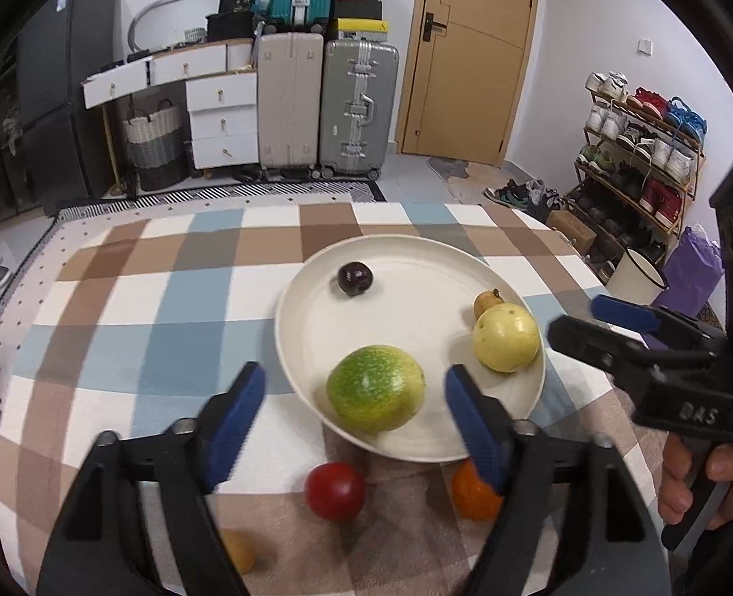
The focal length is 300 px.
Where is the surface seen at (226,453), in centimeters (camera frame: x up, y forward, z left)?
(-4.5, 7.0, 3.9)

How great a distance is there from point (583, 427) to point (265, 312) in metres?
0.274

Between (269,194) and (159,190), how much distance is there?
0.673 metres

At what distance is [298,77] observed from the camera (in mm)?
1032

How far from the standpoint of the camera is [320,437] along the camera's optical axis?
0.160m

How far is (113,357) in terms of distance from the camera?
16.4 cm

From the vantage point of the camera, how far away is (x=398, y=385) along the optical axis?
0.140m

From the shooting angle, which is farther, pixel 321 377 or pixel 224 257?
pixel 224 257

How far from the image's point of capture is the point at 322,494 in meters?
0.115

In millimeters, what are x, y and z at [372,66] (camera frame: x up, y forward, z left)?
(1035, 1034, -37)

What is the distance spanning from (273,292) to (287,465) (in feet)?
0.460

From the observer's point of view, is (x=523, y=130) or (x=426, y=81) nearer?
(x=426, y=81)

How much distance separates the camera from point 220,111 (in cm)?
105.5

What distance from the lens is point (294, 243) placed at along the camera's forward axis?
0.285 meters

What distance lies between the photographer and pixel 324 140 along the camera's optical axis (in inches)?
50.75

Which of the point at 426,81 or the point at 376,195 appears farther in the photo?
the point at 426,81

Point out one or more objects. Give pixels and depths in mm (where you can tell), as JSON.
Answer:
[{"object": "shoe rack", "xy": [636, 154]}, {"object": "orange fruit", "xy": [476, 492], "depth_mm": 116}, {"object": "small brown-orange fruit", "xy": [488, 301]}, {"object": "dark plum", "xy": [355, 278], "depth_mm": 226}, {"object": "pale yellow fruit", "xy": [505, 337], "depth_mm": 175}, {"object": "red fruit", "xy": [334, 490], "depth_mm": 116}]

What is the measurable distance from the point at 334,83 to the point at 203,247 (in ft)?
4.029
